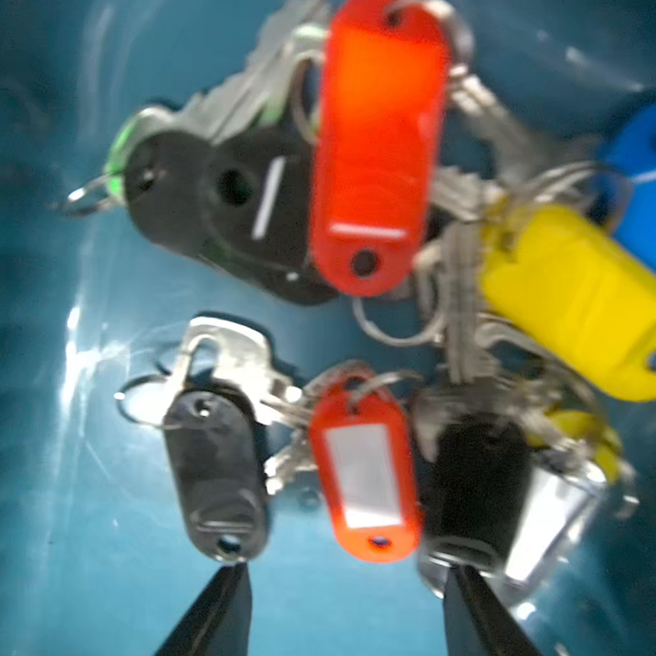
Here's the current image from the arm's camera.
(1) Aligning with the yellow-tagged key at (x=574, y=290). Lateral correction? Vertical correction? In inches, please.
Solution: 1.5 to the right and 2.3 up
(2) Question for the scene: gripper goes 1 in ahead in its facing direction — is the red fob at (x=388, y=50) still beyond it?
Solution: No.
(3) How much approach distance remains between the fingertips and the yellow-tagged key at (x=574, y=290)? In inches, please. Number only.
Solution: 0.5
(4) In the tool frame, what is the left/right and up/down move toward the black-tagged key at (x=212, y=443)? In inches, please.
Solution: 1.3 to the left and 1.0 up
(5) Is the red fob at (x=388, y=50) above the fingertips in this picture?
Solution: Yes.
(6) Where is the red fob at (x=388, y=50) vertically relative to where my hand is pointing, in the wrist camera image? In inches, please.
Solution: 3.7 up
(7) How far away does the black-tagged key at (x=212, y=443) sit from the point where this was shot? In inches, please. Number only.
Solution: 3.8
